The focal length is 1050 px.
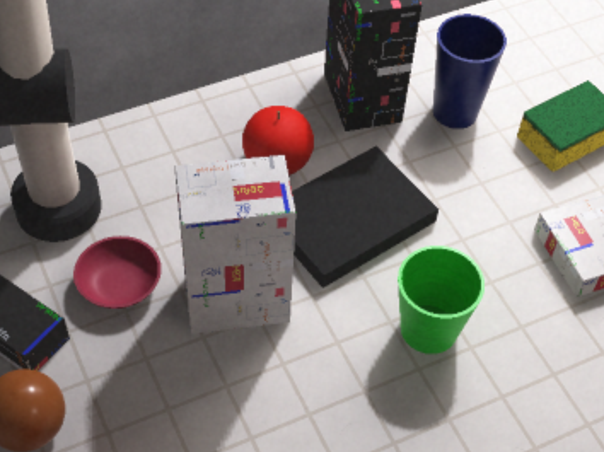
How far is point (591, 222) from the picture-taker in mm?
1006

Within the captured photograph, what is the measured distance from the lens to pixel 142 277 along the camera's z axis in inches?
38.47

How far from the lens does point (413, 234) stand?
3.353 feet

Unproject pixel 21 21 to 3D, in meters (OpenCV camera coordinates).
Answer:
(-0.221, -0.161, 0.834)

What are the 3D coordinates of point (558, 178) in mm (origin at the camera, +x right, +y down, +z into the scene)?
(262, -49, 1074)

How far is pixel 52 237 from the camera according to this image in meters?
0.99

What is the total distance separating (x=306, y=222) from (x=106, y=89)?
52.7 cm

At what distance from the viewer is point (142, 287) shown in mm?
970

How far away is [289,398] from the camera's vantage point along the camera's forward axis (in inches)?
35.93

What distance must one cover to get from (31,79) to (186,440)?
1.067ft

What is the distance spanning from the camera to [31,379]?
2.770 ft

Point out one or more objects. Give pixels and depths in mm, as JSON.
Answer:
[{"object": "bowl", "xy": [116, 272], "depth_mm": 980}, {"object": "box", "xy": [592, 244], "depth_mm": 990}, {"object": "ball", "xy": [23, 410], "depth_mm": 828}]

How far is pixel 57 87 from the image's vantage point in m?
0.86
